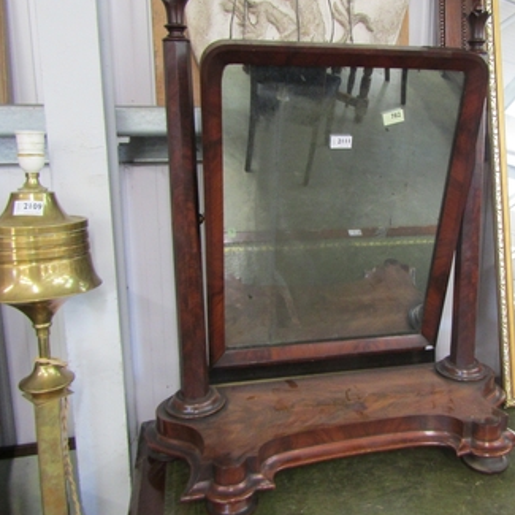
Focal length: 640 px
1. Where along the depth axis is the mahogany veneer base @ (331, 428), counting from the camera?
37.9 in
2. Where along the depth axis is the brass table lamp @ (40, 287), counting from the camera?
33.7 in
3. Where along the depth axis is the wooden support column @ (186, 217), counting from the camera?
36.2 in
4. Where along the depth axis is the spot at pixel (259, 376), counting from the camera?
42.2 in
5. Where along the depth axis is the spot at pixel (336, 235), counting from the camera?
40.9 in
